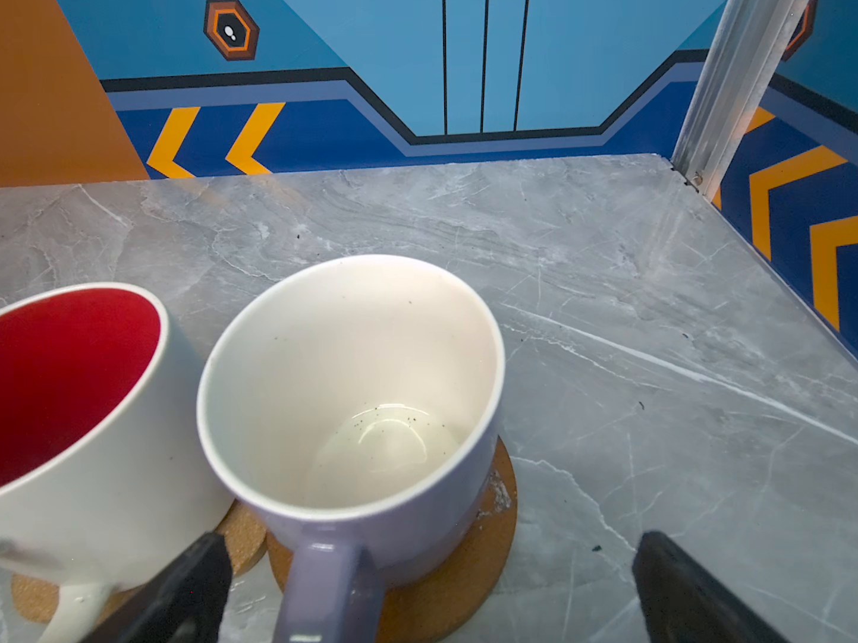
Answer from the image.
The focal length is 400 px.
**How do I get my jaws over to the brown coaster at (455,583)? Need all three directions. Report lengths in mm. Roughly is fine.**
right 8, down 66 and forward 34

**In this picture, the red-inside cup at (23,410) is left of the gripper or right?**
left

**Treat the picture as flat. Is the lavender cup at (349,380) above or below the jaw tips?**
above

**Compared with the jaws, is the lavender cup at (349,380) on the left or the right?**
left

